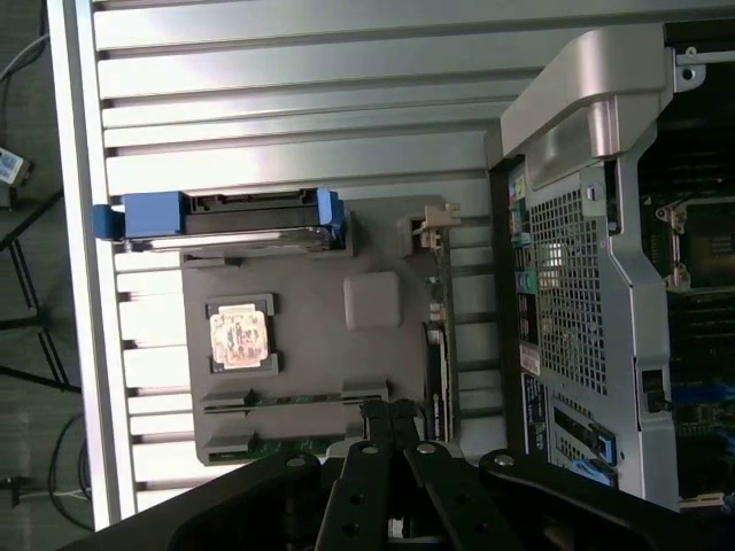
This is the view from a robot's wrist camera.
the surface at <106, 246> depth from viewpoint = 36.9 cm
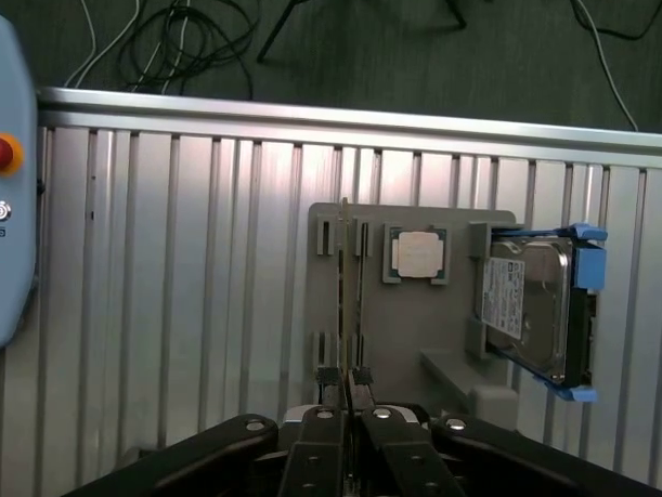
the surface at <340, 49> depth from viewpoint = 123.5 cm
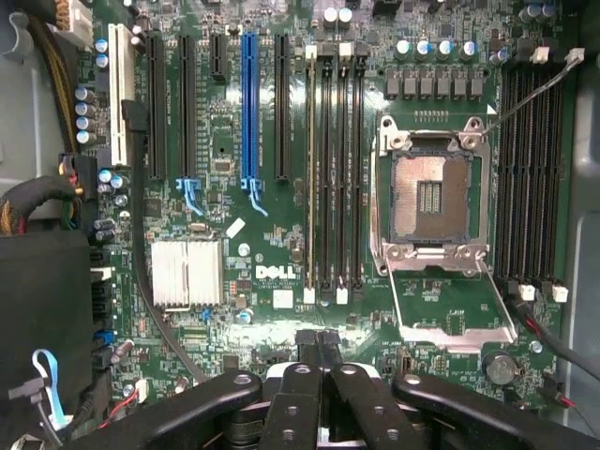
the surface at <548, 144> depth from viewpoint = 23.5 cm
